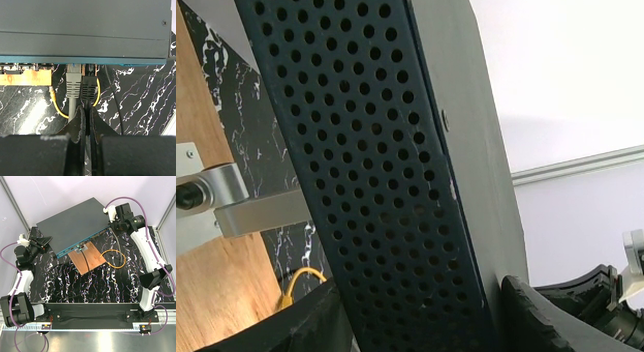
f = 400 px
### Is the wooden board at (176, 115) sitting left or right of the fingertips? Tell me briefly.
Confirmed: left.

### What's the distance from my viewpoint to the wooden board at (176, 115) (cm)? Tell me briefly.
40.3cm from the camera.

